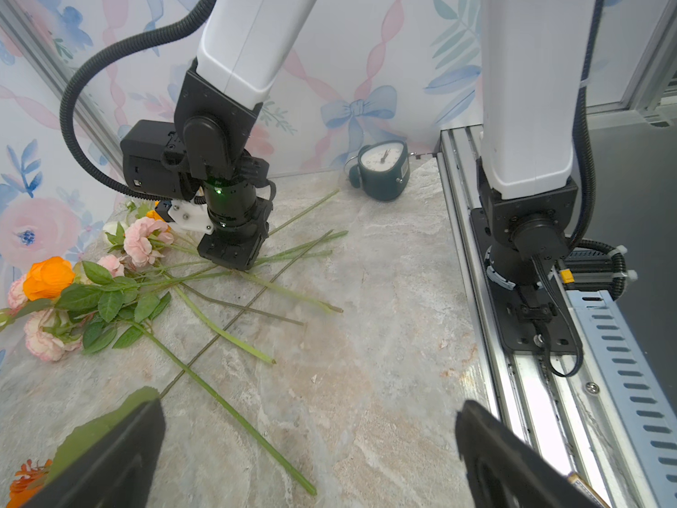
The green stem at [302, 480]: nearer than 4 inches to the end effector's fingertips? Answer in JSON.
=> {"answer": false}
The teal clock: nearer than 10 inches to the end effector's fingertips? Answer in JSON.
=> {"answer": false}
